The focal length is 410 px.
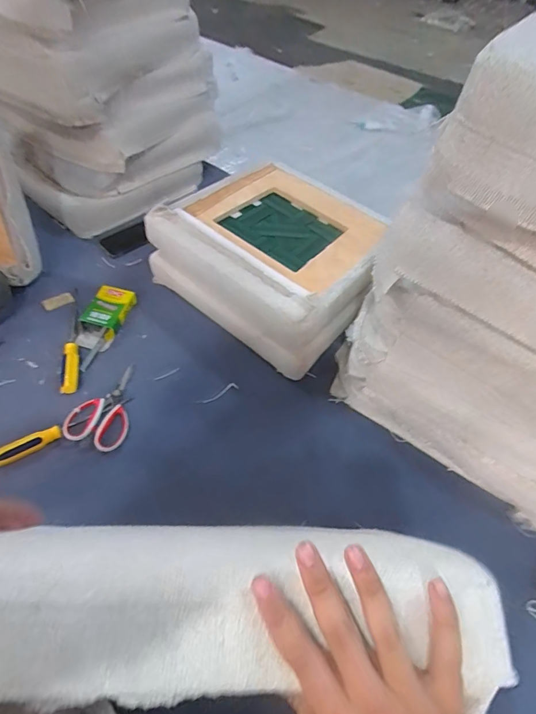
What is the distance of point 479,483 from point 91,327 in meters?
0.828

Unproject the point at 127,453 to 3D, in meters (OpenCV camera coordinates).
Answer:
(-0.253, 0.175, 0.749)

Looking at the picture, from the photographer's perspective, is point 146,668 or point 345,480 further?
point 345,480

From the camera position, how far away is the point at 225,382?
865mm

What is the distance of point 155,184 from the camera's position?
1171 mm

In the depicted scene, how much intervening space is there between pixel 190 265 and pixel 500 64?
659 millimetres

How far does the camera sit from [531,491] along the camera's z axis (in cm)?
64.7

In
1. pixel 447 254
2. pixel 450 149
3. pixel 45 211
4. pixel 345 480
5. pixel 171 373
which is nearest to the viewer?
pixel 450 149

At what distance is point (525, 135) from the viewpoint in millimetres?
348

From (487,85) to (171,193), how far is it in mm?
1015

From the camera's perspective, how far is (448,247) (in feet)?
1.530

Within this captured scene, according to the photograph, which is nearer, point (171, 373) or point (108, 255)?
point (171, 373)

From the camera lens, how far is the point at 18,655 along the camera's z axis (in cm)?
25.5

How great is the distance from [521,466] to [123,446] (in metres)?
0.664

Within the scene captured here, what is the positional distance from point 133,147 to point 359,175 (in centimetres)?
104.8

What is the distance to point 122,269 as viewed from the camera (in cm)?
105.6

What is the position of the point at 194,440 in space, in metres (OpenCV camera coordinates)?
(-0.134, 0.152, 0.754)

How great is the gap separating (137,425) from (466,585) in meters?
0.634

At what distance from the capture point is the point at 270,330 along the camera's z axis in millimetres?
831

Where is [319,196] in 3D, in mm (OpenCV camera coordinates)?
(130, -407, 1050)

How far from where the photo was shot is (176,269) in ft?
3.095

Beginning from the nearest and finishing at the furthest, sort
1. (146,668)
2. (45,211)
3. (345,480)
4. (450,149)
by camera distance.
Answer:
1. (146,668)
2. (450,149)
3. (345,480)
4. (45,211)
